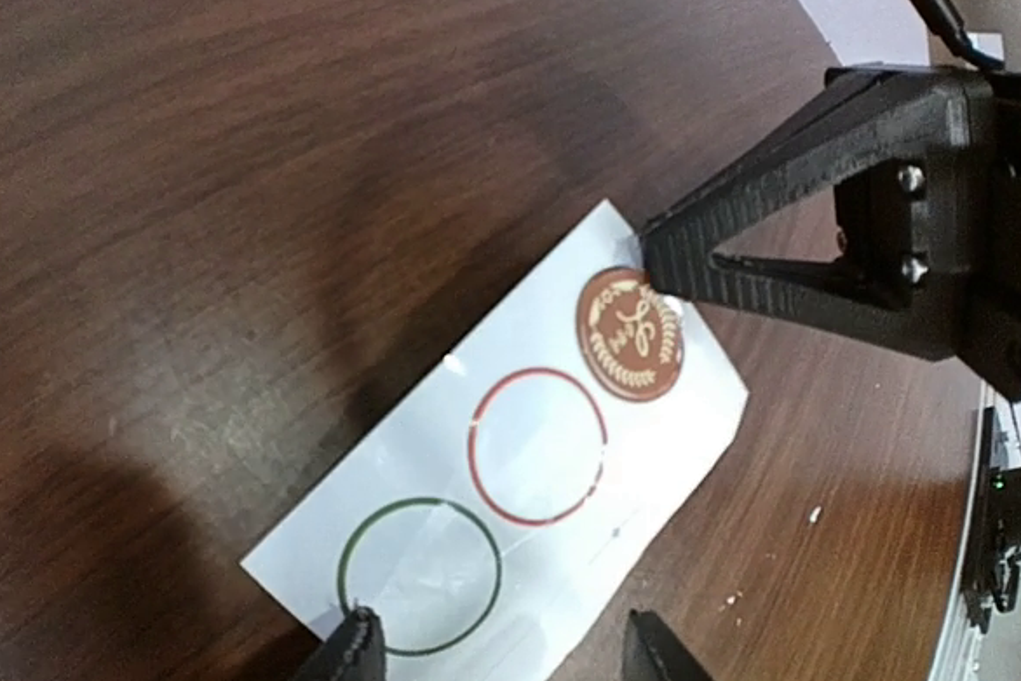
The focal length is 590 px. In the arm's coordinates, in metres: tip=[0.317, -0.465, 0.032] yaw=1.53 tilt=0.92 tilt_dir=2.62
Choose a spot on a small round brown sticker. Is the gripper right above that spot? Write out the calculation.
Small round brown sticker: pixel (631, 342)
Where the gripper would land: (453, 625)
Offset right in the image ~ 0.036 m
Offset up in the image ~ 0.061 m
Image right, in the arm's axes = (cos(yaw), sin(yaw)) = (cos(1.53), sin(1.53)) = (0.041, 0.999)
Image up, in the arm's axes = (-sin(yaw), cos(yaw)) = (-0.999, 0.041)
Move = offset right * image right + offset up * image up = 0.036 * (0.041, 0.999) + 0.061 * (-0.999, 0.041) = (-0.059, 0.038) m
New position = tip + move = (0.317, -0.465) + (-0.059, 0.038) = (0.258, -0.427) m
Length of the move = sqrt((-0.059)**2 + 0.038**2) = 0.070 m
Lined up (within 0.02 m)? 0.070 >= 0.02, so no
